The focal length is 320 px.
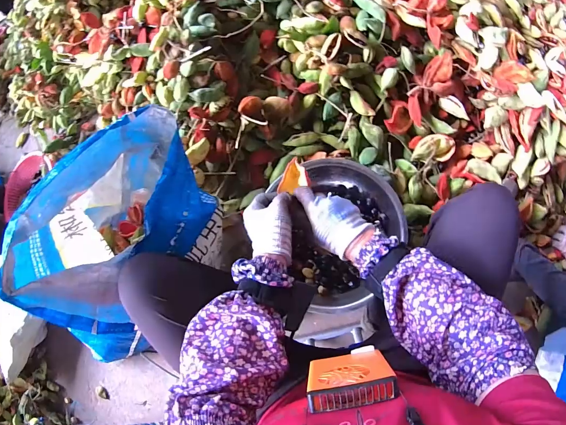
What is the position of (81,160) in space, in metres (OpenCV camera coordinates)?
(-0.332, -0.086, 0.452)

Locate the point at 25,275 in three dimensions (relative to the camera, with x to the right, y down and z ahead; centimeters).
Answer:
(-44.5, 11.3, 41.9)

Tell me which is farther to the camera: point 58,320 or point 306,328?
point 306,328

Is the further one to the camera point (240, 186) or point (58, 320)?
point (240, 186)

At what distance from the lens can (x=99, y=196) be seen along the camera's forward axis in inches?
29.10

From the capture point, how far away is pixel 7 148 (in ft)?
3.75

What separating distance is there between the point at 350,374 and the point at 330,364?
50mm

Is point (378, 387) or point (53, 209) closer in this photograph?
point (378, 387)

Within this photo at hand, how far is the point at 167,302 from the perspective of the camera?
43.7 centimetres

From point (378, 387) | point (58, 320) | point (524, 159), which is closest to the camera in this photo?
point (378, 387)

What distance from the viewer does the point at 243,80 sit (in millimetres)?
780

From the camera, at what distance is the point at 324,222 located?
0.46 metres

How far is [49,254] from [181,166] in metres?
0.31

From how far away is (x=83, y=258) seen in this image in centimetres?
52.6

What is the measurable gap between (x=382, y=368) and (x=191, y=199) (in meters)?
0.40

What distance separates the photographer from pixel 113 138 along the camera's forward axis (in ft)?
1.65

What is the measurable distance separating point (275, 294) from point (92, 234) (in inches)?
16.54

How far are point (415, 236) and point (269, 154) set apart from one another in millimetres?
427

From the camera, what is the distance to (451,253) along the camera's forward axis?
42.2 cm

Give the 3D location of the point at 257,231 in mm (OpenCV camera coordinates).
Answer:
(-37, 27, 465)

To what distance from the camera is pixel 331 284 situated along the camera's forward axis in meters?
0.78

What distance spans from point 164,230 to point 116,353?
1.805ft

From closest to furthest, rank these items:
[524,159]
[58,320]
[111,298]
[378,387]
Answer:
[378,387]
[58,320]
[111,298]
[524,159]
